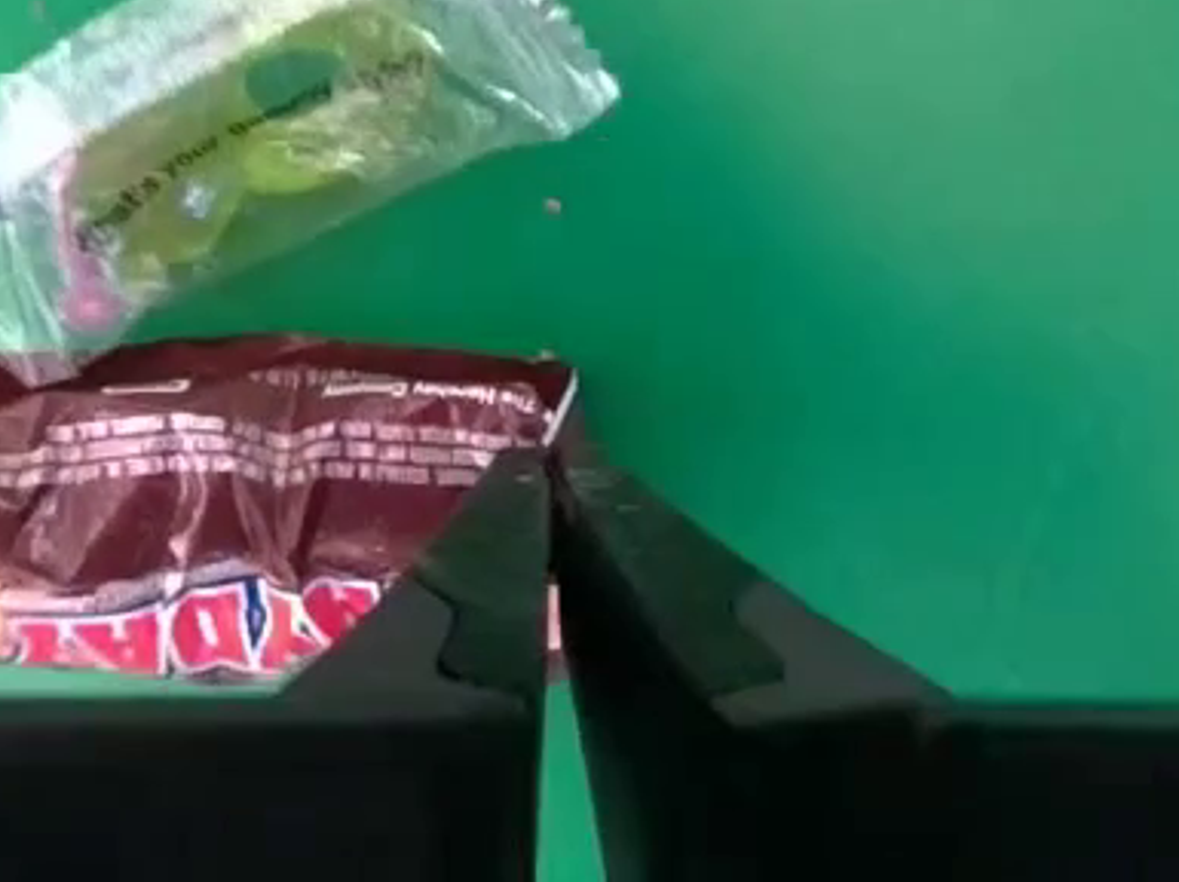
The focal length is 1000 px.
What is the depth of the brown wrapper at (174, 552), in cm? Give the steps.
Real span ≈ 4.2 cm
Edges: (172, 345), (176, 676)
Span in the image = √((176 - 172)² + (676 - 345)²) = 331 px
Distance from the camera = focal length × real span / span in the image = 1000 × 4.2 / 331 = 12.7 cm
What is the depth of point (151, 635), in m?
0.126
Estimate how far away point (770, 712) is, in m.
0.056
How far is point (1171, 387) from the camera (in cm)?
11.4
